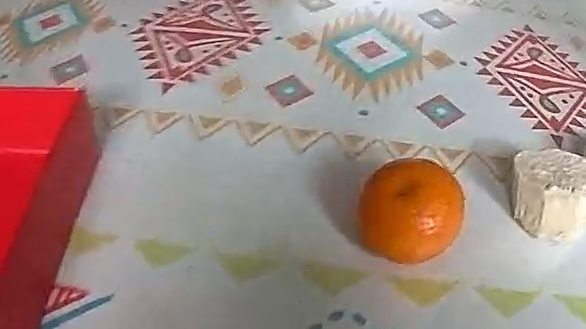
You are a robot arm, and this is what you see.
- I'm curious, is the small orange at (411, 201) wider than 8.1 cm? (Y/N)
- N
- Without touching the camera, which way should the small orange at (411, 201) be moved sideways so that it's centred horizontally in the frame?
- Left
